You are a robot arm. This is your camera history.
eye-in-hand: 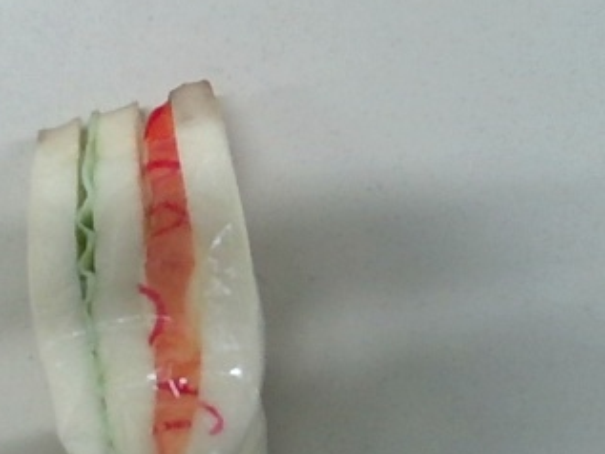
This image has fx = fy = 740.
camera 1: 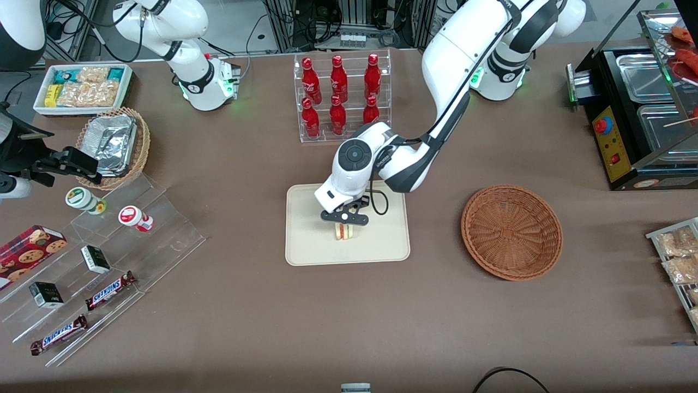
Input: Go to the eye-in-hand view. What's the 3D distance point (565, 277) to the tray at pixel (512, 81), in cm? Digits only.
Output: 6.2
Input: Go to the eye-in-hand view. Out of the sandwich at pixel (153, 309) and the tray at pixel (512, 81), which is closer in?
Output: sandwich
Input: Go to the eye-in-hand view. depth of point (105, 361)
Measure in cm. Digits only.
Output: 14.5
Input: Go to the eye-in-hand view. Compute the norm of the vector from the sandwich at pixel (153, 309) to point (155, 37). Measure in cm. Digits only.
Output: 8.3
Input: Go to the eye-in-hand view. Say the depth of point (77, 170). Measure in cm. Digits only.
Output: 16.9
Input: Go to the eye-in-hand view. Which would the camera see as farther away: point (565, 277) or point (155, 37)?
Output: point (565, 277)
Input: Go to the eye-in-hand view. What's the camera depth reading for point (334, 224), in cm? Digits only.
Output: 21.5
